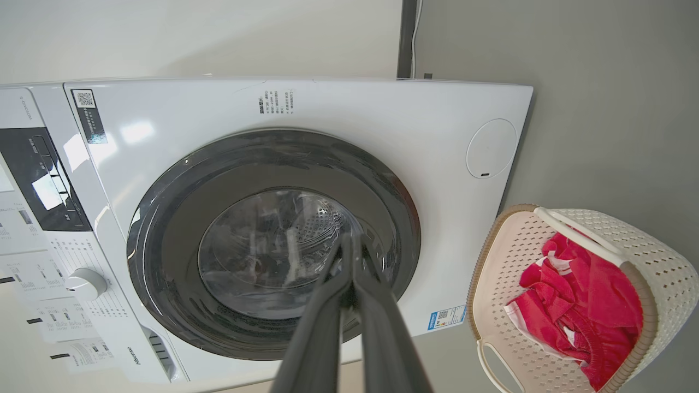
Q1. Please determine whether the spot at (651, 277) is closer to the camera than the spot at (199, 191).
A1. Yes.

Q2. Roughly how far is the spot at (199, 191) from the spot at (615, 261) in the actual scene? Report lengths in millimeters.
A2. distance from the spot at (199, 191) to the spot at (615, 261) is roughly 489 millimeters

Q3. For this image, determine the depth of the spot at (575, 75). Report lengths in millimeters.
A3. Looking through the camera, the spot at (575, 75) is about 407 millimeters away.

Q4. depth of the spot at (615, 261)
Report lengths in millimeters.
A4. In camera coordinates, the spot at (615, 261) has a depth of 256 millimeters.

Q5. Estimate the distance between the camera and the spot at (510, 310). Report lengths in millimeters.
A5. From the viewpoint of this photo, the spot at (510, 310) is 503 millimeters away.

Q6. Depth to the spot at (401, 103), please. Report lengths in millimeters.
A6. In camera coordinates, the spot at (401, 103) has a depth of 439 millimeters.

